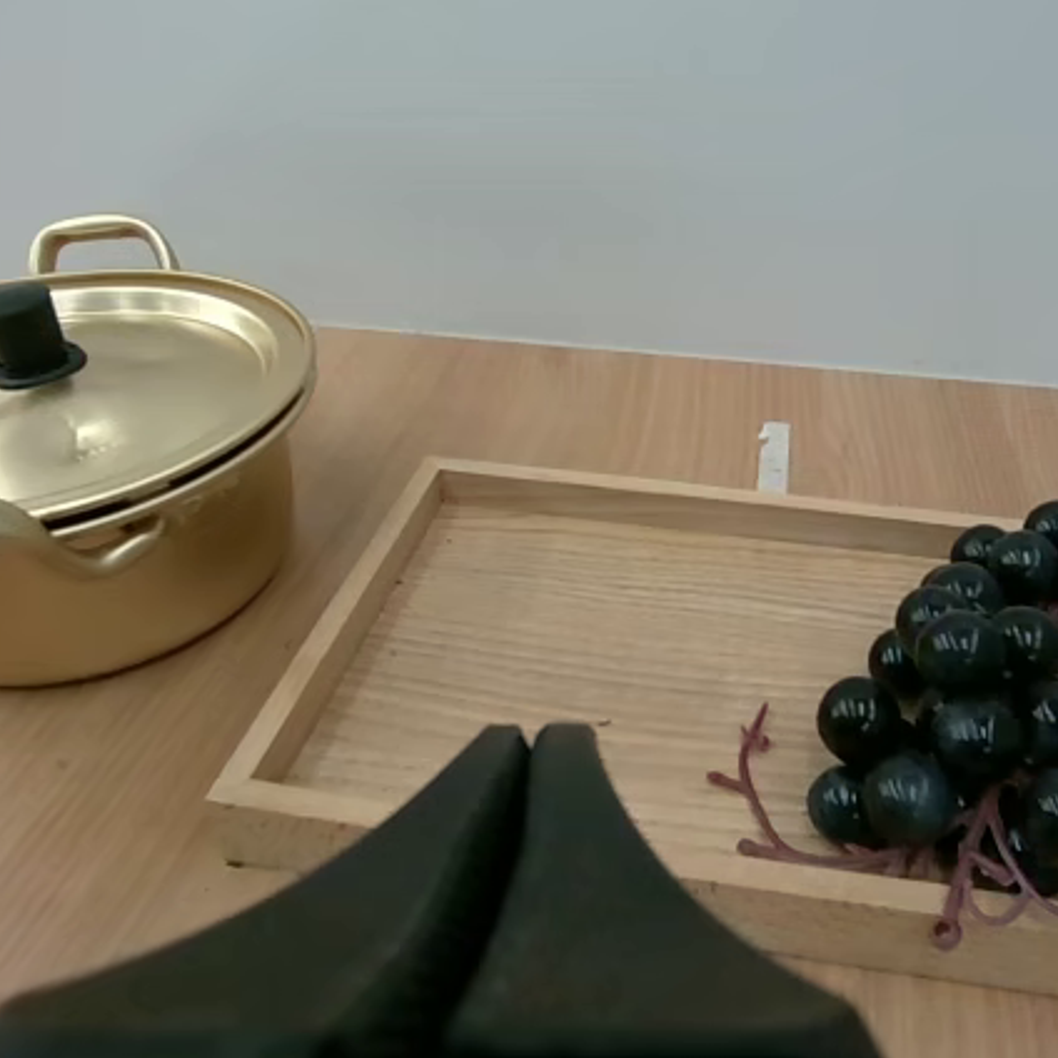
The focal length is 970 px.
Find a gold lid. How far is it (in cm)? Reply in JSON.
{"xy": [198, 363], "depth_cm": 31.5}
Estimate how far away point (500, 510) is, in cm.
35.9
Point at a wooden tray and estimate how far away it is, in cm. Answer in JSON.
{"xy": [642, 610], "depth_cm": 31.6}
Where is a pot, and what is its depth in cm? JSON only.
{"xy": [66, 442], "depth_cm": 27.2}
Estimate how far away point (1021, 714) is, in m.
0.227
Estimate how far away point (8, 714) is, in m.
0.284
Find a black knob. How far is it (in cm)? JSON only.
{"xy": [16, 318], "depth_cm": 28.2}
